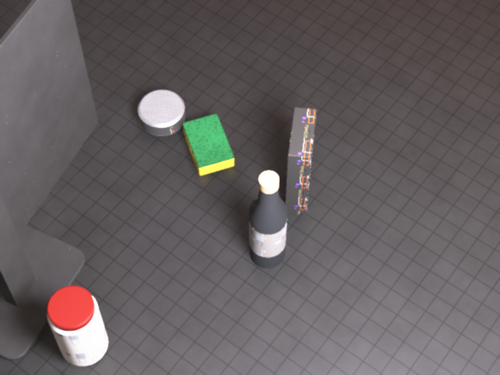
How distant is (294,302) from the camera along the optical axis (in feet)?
5.302

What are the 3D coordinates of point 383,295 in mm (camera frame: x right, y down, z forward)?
(220, 178, 1622)

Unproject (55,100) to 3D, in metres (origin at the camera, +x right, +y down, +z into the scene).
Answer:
(-0.297, -0.133, 1.503)

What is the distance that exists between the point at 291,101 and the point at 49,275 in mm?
547

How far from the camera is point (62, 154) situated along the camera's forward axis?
5.255 ft

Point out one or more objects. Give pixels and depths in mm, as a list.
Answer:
- can (162, 112): 1778 mm
- box (300, 160): 1562 mm

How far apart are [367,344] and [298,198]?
10.61 inches

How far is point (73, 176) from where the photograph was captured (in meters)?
1.747

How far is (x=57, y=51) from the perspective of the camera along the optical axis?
1.450m

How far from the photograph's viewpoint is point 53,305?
57.32 inches

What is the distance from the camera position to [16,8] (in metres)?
1.958

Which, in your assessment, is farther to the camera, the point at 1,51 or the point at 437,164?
the point at 437,164

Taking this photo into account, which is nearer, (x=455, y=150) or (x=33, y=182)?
(x=33, y=182)

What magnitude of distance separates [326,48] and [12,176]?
2.329 ft

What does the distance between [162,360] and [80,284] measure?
0.195 meters

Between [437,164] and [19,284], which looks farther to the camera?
[437,164]

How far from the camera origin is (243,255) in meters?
1.663

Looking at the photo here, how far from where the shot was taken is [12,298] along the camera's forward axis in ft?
5.169
